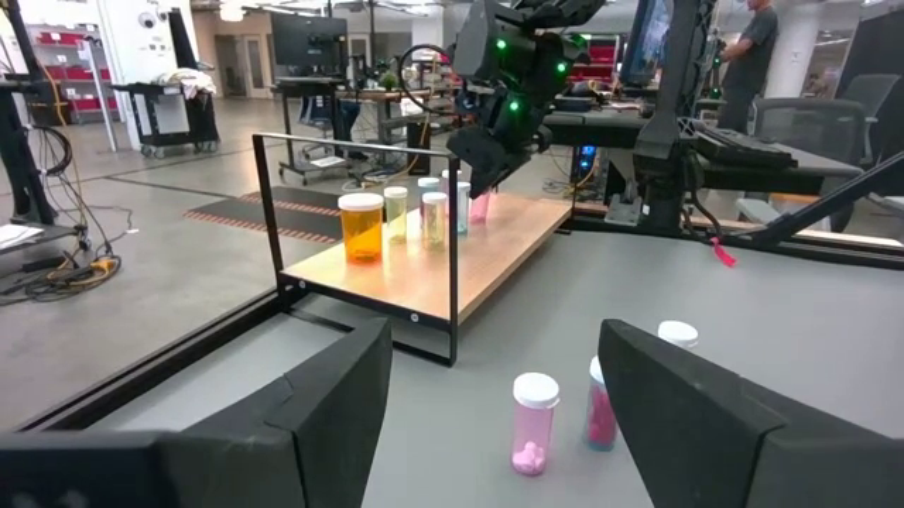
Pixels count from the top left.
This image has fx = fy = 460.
From the camera's view, which way should the pink-filled medicine bottle @ x=534, y=390 be slid if it is meant to get closer to the yellowish bottle @ x=359, y=205 sideways: right or left? left
To slide the pink-filled medicine bottle @ x=534, y=390 horizontally in the image until it touches the yellowish bottle @ x=359, y=205, which way does the pink-filled medicine bottle @ x=534, y=390 move, right or left? left
If the arm drove the camera straight at either of the yellowish bottle @ x=359, y=205 or the pink-filled medicine bottle @ x=534, y=390 at the same speed, which would leave more time to stop before impact? the yellowish bottle
If the camera moved only as far as the pink-filled medicine bottle @ x=534, y=390 is away, would it still fall short of the yellowish bottle @ x=359, y=205? yes
If detections are sorted by top-left-origin y in descending order, which comes first, the pink-filled medicine bottle @ x=534, y=390 or the yellowish bottle @ x=359, y=205? the pink-filled medicine bottle
